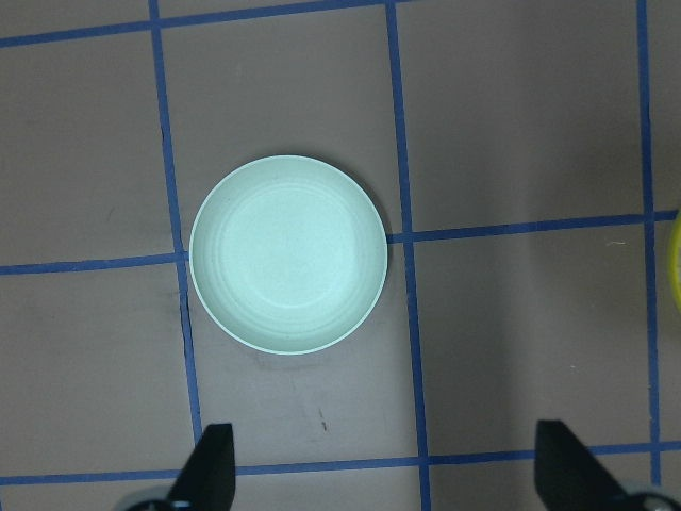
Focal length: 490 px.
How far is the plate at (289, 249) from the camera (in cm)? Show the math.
Real size ≈ 20.1 cm
Edges: (288, 155), (288, 353)
Size in the image = 353 - 155 = 198 px
Depth = focal length · real size / size in the image = 490 · 20.1 / 198 = 49.7 cm
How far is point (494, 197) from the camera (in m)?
0.503
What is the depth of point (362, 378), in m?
0.524
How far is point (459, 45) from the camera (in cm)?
49.4
